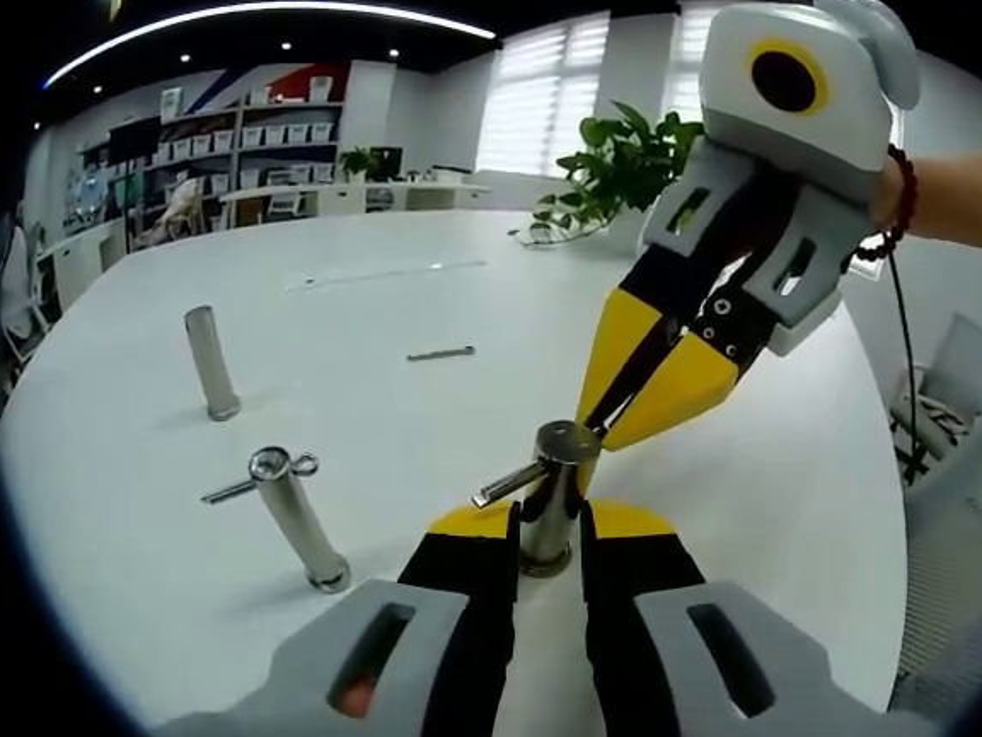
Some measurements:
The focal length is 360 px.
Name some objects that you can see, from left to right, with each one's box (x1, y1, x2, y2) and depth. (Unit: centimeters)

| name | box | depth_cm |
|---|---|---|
| white storage box | [288, 123, 310, 143] | 326.6 |
| white storage box | [290, 164, 312, 184] | 354.9 |
| white storage box | [309, 77, 332, 102] | 316.4 |
| white storage box | [312, 164, 334, 184] | 375.8 |
| green potted plant | [338, 147, 375, 183] | 260.5 |
| green potted plant | [530, 102, 704, 249] | 68.5 |

